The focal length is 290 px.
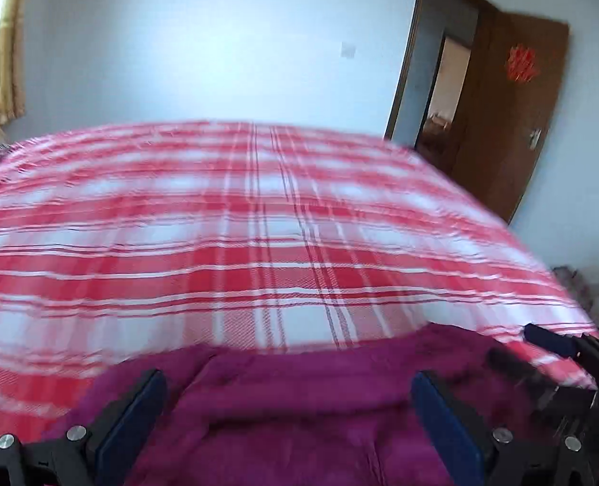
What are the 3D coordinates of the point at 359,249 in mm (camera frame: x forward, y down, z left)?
(385, 8, -79)

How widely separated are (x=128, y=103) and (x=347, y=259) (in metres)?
1.870

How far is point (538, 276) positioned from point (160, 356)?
656mm

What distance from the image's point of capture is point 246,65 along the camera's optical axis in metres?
1.600

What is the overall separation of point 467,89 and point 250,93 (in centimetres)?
184.9

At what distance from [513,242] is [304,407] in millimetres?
635

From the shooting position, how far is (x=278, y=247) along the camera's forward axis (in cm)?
35.4

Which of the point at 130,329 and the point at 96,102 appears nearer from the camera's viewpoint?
the point at 130,329

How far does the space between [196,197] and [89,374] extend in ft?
1.029

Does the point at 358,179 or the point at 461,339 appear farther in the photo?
the point at 358,179

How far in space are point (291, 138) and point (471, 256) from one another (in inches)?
24.26

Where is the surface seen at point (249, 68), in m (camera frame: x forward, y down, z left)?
(1.616, -1.125, 0.296)

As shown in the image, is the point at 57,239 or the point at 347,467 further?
the point at 57,239

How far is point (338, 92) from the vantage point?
6.023 ft

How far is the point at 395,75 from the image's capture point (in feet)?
5.982

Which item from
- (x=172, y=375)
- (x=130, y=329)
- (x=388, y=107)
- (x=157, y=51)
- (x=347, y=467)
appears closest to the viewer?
(x=347, y=467)

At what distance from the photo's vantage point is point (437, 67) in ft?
10.618

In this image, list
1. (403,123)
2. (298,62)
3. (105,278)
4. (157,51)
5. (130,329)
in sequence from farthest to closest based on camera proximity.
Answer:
(403,123), (298,62), (157,51), (105,278), (130,329)

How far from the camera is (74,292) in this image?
0.798ft

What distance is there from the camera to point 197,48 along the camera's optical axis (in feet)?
4.763

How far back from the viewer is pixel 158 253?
31.5cm

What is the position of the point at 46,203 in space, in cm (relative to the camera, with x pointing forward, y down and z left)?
(37.8, -9.3, 44.5)

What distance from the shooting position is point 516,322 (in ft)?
1.045
